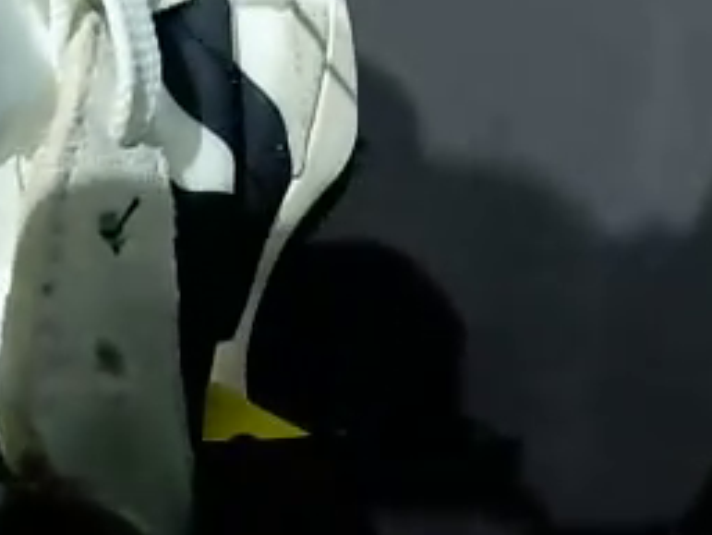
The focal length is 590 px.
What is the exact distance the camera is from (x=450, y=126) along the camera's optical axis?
182 millimetres

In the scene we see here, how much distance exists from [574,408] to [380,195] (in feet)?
0.32

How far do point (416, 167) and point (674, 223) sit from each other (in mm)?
99

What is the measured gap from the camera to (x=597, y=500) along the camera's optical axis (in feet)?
0.61

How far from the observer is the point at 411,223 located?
0.595 ft

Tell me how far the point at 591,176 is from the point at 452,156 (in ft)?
0.16

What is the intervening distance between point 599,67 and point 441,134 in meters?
0.07

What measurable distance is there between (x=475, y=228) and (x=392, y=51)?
0.06m

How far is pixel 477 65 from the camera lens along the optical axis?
0.602 feet

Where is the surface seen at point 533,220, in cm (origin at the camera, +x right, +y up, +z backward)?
(5.8, 1.3, -18.4)

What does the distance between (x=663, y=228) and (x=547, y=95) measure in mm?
63

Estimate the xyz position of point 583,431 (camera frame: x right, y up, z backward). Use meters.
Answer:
(0.080, -0.056, -0.185)

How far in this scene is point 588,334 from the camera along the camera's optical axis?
7.28 inches

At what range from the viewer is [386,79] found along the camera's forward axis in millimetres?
181

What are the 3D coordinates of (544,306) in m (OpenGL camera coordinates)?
(0.062, -0.014, -0.184)

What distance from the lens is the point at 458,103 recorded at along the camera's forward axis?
7.19 inches

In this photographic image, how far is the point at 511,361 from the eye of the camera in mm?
183

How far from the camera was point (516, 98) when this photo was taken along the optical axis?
7.25 inches
